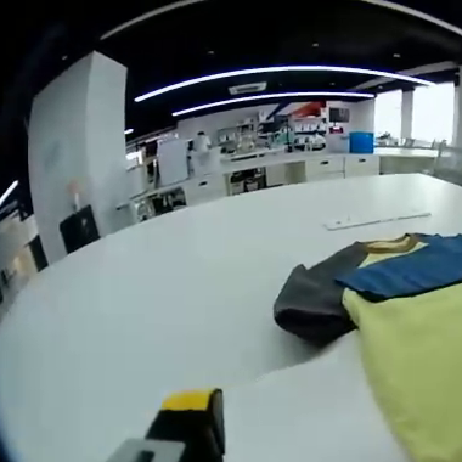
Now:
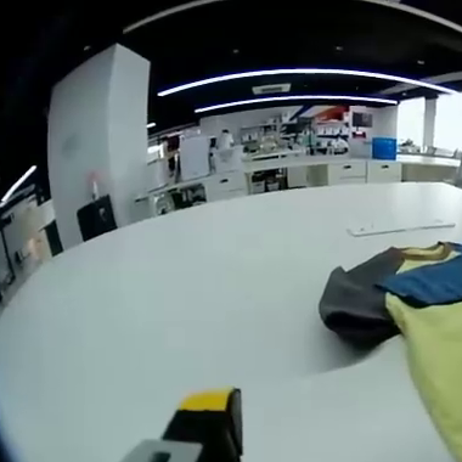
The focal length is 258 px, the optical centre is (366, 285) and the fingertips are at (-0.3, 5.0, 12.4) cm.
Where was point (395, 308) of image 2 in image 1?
[351, 303]
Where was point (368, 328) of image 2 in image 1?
[321, 325]
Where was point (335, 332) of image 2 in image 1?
[287, 330]
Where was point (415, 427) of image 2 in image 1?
[368, 423]
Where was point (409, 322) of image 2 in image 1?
[364, 317]
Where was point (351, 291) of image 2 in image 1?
[309, 288]
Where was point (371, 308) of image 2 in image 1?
[326, 304]
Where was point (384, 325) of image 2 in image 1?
[338, 321]
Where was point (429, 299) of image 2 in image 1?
[388, 293]
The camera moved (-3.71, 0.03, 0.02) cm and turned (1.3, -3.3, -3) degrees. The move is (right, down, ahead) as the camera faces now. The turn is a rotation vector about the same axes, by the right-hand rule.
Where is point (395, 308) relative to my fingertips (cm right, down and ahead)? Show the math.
In image 1: (351, 303)
Lens distortion: small
With the camera's turn undone = (351, 303) rotated by (-1.3, 3.3, 3) degrees = (365, 308)
Parallax in x = 365 − 395 = -30 px
Pixels from centre = 365 − 366 = -1 px
Depth = (focal length × move right − pixels from centre × move ahead) ÷ parallax = (258 × (-3.71) − (-1) × 0.02) ÷ (-30) = (-957.18 − (-0.02)) ÷ (-30) = -957.16 ÷ (-30) = 31.9 cm
Right of the camera = (x − centre x) × depth ÷ focal length = (395 − 366) × 31.9 ÷ 258 = 3.6 cm
Down from the camera = (y − centre y) × depth ÷ focal length = (308 − 285) × 31.9 ÷ 258 = 2.8 cm
From the fingertips = (right, down, depth) − fingertips = (3.6, 2.8, 31.9) − (-0.3, 5.0, 12.4) = (3.9, -2.2, 19.5) cm
Between the fingers? no
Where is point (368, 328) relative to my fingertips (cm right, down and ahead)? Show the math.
In image 1: (321, 325)
Lens distortion: small
With the camera's turn undone = (321, 325) rotated by (-1.3, 3.3, 3) degrees = (334, 329)
Parallax in x = 334 − 368 = -34 px
Pixels from centre = 334 − 366 = -32 px
Depth = (focal length × move right − pixels from centre × move ahead) ÷ parallax = (258 × (-3.71) − (-32) × 0.02) ÷ (-34) = (-957.18 − (-0.64)) ÷ (-34) = -956.54 ÷ (-34) = 28.1 cm
Right of the camera = (x − centre x) × depth ÷ focal length = (368 − 366) × 28.1 ÷ 258 = 0.2 cm
Down from the camera = (y − centre y) × depth ÷ focal length = (328 − 285) × 28.1 ÷ 258 = 4.7 cm
From the fingertips = (right, down, depth) − fingertips = (0.2, 4.7, 28.1) − (-0.3, 5.0, 12.4) = (0.5, -0.3, 15.7) cm
Between the fingers? no
